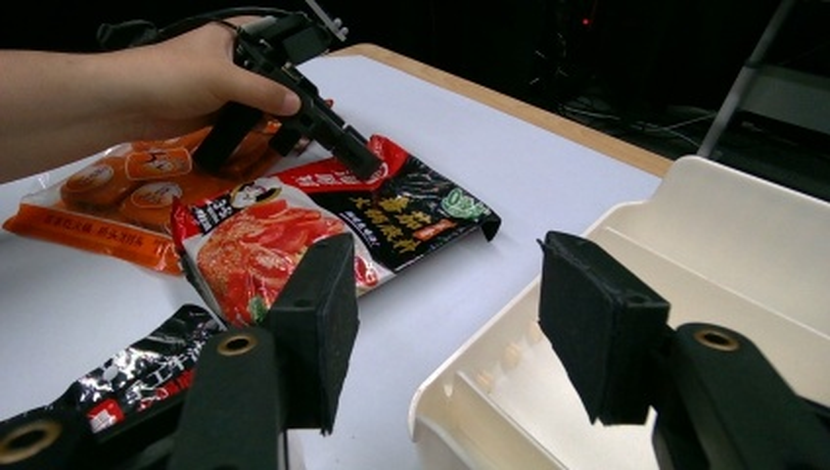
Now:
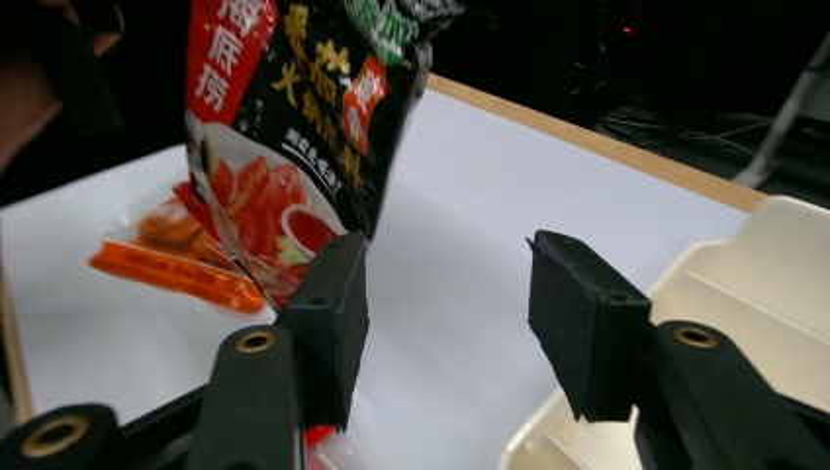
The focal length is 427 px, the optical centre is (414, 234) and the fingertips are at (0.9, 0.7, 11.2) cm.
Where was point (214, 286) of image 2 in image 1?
[142, 248]
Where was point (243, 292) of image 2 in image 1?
[172, 253]
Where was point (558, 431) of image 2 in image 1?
[477, 376]
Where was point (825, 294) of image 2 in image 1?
[728, 249]
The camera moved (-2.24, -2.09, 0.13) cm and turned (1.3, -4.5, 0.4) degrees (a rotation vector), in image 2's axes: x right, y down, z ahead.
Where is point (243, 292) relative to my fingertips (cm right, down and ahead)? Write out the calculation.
Match in image 1: (172, 253)
Lens distortion: small
Corrected for the turn = (172, 253) rotated by (-1.3, 4.5, -0.4) degrees = (214, 263)
Parallax in x = 214 - 243 = -29 px
Pixels from centre = 214 - 414 = -200 px
Depth = (focal length × move right - pixels from centre × move ahead) / parallax = (427 × (-2.24) - (-200) × 0.13) / (-29) = (-956.48 - (-26)) / (-29) = -930.48 / (-29) = 32.1 cm
Right of the camera = (x - centre x) × depth / focal length = (243 - 414) × 32.1 / 427 = -12.9 cm
Down from the camera = (y - centre y) × depth / focal length = (292 - 234) × 32.1 / 427 = 4.4 cm
Offset = (right, down, depth) - fingertips = (-12.9, 4.4, 32.1) - (0.9, 0.7, 11.2) = (-13.8, 3.7, 20.9) cm
Is that point where the fingertips would close? no
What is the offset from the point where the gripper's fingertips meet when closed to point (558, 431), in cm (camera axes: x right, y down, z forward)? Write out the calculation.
Match in image 1: (477, 376)
Lens distortion: small
Corrected for the turn = (477, 376) rotated by (-1.3, 4.5, -0.4) degrees = (513, 389)
Parallax in x = 513 - 558 = -45 px
Pixels from centre = 513 - 414 = 99 px
Depth = (focal length × move right - pixels from centre × move ahead) / parallax = (427 × (-2.24) - 99 × 0.13) / (-45) = (-956.48 - 12.87) / (-45) = -969.35 / (-45) = 21.5 cm
Right of the camera = (x - centre x) × depth / focal length = (558 - 414) × 21.5 / 427 = 7.3 cm
Down from the camera = (y - centre y) × depth / focal length = (431 - 234) × 21.5 / 427 = 9.9 cm
Offset = (right, down, depth) - fingertips = (7.3, 9.9, 21.5) - (0.9, 0.7, 11.2) = (6.4, 9.2, 10.3) cm
Is that point where the fingertips would close? no
